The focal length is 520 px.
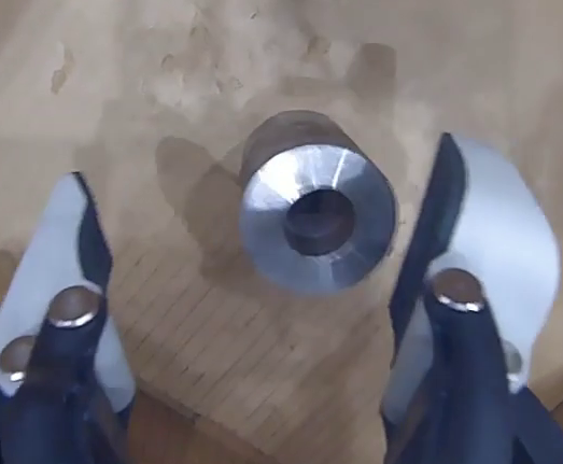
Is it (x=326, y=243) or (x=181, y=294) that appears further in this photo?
(x=181, y=294)

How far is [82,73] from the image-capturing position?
153 mm

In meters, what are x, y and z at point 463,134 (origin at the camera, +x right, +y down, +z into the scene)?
(0.060, -0.031, 0.170)

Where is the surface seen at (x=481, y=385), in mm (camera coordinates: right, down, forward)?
(26, 21, 74)

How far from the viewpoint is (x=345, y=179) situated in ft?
0.404

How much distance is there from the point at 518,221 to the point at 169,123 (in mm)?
110

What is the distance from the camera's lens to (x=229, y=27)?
0.492 feet

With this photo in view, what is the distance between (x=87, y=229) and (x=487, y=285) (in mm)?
73

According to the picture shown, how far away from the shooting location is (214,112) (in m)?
0.161

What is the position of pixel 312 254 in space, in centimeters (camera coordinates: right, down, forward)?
(0.7, 0.6, 13.0)

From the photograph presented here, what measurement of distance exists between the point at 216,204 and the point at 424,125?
0.240 ft

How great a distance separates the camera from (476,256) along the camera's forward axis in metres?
0.087

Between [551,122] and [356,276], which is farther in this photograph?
[551,122]

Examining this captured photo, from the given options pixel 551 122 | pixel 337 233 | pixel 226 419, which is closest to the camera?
pixel 337 233

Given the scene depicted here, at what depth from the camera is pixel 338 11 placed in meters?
0.150

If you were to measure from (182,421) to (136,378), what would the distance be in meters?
0.025

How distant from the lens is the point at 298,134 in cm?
13.1

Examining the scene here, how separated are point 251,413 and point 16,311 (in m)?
0.139

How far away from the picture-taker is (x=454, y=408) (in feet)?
0.236

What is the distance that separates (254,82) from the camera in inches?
6.22

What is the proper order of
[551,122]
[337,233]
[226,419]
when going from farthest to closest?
[226,419] → [551,122] → [337,233]

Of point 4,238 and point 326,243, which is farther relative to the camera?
point 4,238

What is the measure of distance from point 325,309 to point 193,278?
0.049 metres
